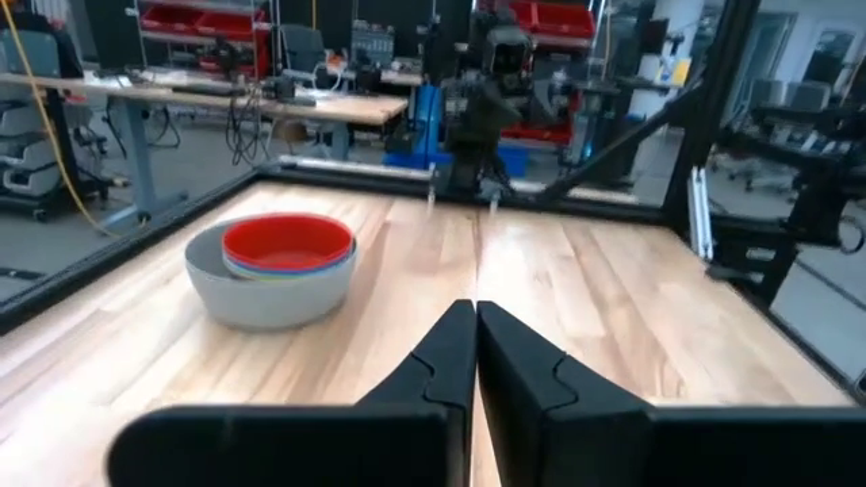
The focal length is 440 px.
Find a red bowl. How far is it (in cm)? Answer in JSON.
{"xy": [290, 241], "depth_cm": 46.7}
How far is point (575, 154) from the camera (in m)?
3.759
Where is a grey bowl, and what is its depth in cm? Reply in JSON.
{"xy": [253, 305], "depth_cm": 36.7}
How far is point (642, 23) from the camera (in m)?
3.536
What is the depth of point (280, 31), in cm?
321.9
